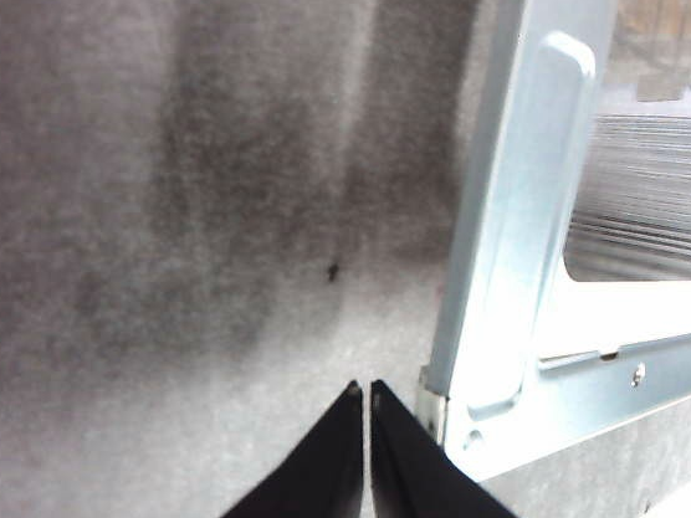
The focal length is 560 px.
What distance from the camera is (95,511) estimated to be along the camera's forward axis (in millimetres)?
117

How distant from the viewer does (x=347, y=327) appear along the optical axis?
0.148 meters

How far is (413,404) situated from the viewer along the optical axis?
6.84 inches

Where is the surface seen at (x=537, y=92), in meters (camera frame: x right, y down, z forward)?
(0.033, -0.028, 0.096)

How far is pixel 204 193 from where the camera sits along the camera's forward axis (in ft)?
0.375

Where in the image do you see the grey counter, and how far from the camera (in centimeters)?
(187,213), 11.3 centimeters

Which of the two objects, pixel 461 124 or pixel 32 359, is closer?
pixel 32 359

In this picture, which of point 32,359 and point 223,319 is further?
point 223,319

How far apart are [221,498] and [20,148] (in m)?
0.089

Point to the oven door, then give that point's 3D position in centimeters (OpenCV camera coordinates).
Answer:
(521, 276), at (3.3, 0.3, 10.4)

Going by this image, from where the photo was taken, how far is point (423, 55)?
0.140m

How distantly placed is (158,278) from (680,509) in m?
0.437

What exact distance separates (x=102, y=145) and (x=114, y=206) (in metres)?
0.011

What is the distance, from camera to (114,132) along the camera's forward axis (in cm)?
10.1

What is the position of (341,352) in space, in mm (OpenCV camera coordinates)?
(-1, 25, 148)

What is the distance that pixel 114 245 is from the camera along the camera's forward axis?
106 millimetres

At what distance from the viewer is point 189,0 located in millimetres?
103

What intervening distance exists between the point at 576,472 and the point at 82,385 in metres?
0.234

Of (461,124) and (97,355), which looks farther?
(461,124)
